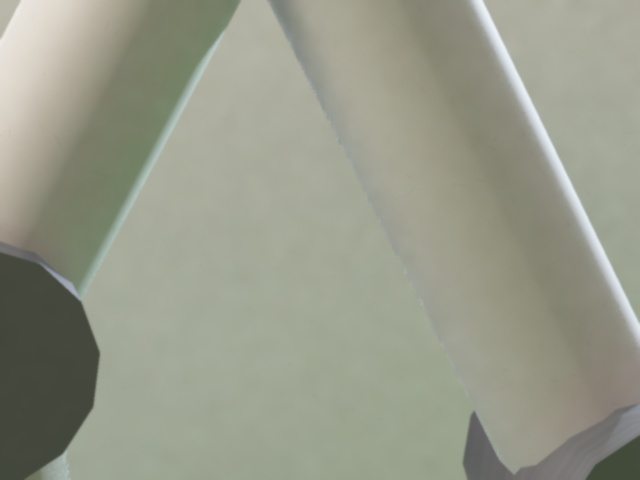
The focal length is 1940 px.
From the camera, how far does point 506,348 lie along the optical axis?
0.58m

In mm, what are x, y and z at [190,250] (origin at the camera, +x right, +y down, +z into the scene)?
(-66, 5, 993)

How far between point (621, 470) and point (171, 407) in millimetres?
488

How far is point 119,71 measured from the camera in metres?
0.56

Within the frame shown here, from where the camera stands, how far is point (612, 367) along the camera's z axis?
586 millimetres

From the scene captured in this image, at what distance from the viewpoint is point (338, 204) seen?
947 mm

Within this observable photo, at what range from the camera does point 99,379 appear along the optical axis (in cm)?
104.4

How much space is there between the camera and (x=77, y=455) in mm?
1066

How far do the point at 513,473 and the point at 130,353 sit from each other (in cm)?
45.4

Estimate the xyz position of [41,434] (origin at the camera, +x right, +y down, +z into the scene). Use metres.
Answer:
(-0.082, 0.057, 0.573)

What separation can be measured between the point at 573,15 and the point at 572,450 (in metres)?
0.33

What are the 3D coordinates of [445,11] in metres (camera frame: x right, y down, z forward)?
(0.037, -0.067, 0.568)

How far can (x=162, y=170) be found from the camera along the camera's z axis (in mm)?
987

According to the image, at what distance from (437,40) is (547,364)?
103 millimetres

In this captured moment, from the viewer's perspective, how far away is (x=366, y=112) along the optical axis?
57.3cm

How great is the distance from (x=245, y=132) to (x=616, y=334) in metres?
0.40

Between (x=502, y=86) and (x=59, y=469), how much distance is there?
0.595 ft

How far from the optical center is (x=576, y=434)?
586 mm
